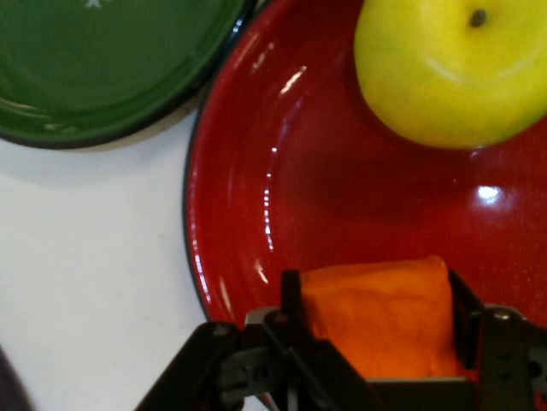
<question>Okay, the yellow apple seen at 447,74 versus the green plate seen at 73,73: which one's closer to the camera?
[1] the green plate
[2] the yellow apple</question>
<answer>[2]</answer>
